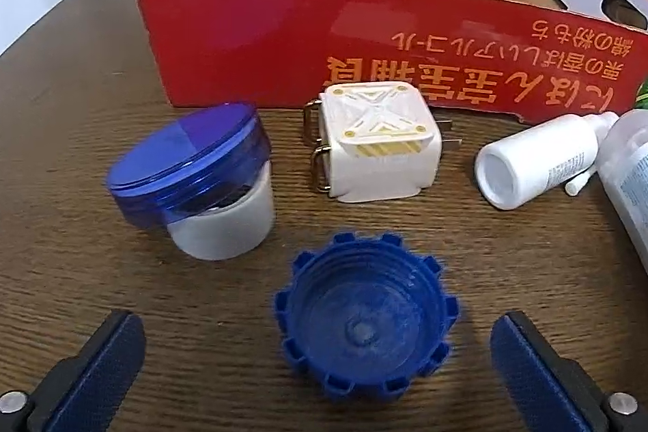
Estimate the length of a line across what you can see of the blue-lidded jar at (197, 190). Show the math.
True size ~ 5.5 cm
Edges: (129, 221), (269, 159)
Size in pixels = sqrt((269 - 129)**2 + (221 - 159)**2) = 153 px
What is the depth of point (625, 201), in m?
0.146
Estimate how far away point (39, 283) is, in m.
0.144
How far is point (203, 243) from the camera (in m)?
0.145
